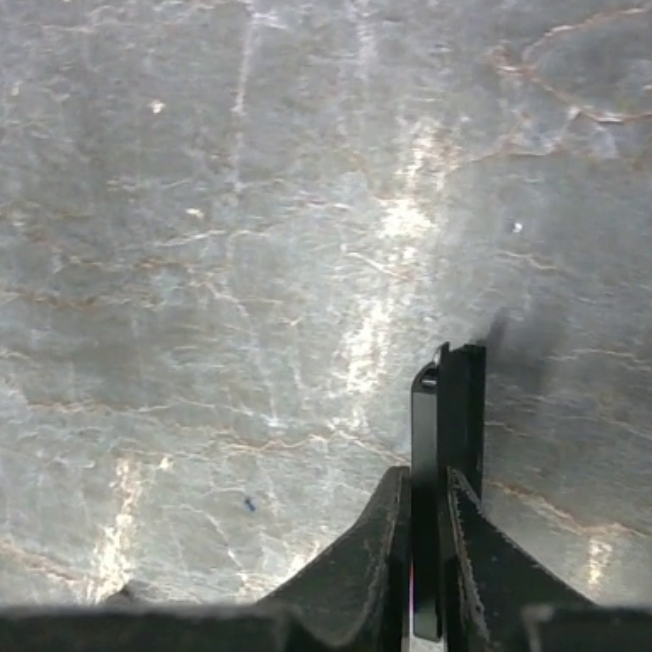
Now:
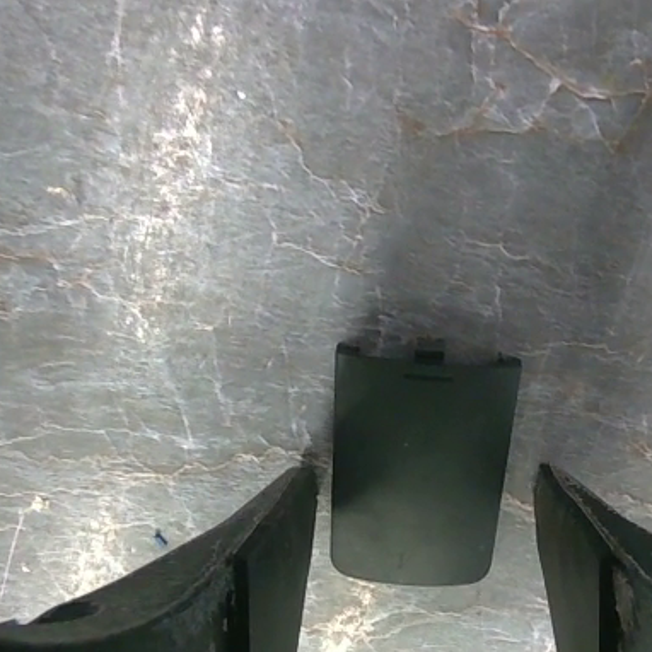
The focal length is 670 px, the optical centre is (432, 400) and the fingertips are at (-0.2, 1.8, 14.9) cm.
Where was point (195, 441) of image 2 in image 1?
[278, 420]
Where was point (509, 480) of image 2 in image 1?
[542, 483]
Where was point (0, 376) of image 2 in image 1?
[148, 355]
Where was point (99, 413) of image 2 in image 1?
[212, 391]
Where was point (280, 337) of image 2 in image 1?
[345, 333]
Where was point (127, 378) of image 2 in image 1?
[232, 362]
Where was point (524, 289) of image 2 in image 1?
[551, 296]
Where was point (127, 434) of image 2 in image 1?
[229, 410]
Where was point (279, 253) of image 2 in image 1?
[346, 261]
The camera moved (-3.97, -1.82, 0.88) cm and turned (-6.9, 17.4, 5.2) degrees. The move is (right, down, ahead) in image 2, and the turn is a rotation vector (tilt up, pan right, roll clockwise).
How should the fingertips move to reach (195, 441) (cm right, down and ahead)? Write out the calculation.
Same point in image 1: (278, 420)
Lens distortion: small
Corrected for the turn = (278, 420) rotated by (6.9, -17.4, -5.2) degrees = (38, 362)
Parallax in x = 38 - 195 = -157 px
Pixels from centre = 38 - 432 = -394 px
Depth = (focal length * move right - pixels from centre * move ahead) / parallax = (670 * (-3.97) - (-394) * 0.88) / (-157) = (-2659.9 - (-346.72)) / (-157) = -2313.18 / (-157) = 14.7 cm
Right of the camera = (x - centre x) * depth / focal length = (195 - 432) * 14.7 / 670 = -5.2 cm
Down from the camera = (y - centre y) * depth / focal length = (441 - 400) * 14.7 / 670 = 0.9 cm
From the fingertips = (right, down, depth) - fingertips = (-5.2, 0.9, 14.7) - (-0.2, 1.8, 14.9) = (-5.0, -0.9, -0.2) cm
Would closing now pinch that exact spot? maybe
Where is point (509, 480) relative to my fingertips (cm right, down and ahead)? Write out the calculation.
Same point in image 1: (542, 483)
Lens distortion: small
Corrected for the turn = (542, 483) rotated by (6.9, -17.4, -5.2) degrees = (340, 400)
Parallax in x = 340 - 509 = -169 px
Pixels from centre = 340 - 432 = -92 px
Depth = (focal length * move right - pixels from centre * move ahead) / parallax = (670 * (-3.97) - (-92) * 0.88) / (-169) = (-2659.9 - (-80.96)) / (-169) = -2578.94 / (-169) = 15.3 cm
Right of the camera = (x - centre x) * depth / focal length = (509 - 432) * 15.3 / 670 = 1.8 cm
Down from the camera = (y - centre y) * depth / focal length = (480 - 400) * 15.3 / 670 = 1.8 cm
From the fingertips = (right, down, depth) - fingertips = (1.8, 1.8, 15.3) - (-0.2, 1.8, 14.9) = (2.0, 0.0, 0.4) cm
Would closing now pinch that exact spot? yes
